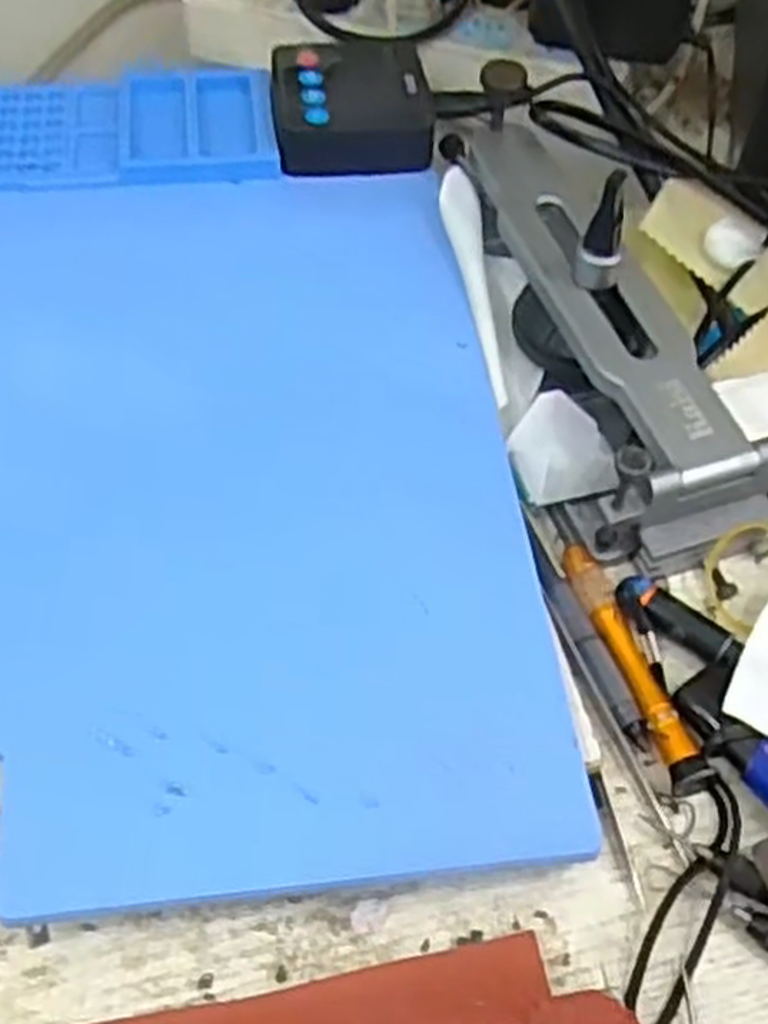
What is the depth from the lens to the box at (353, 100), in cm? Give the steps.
Opposite edges: (271, 110), (435, 110)
True span parallel to the image plane: about 7.4 cm
Apparent span = 435 - 271 = 164 px
Focal length: about 1040 px
Distance = focal length * true span / apparent span = 1040 * 7.4 / 164 = 46.9 cm
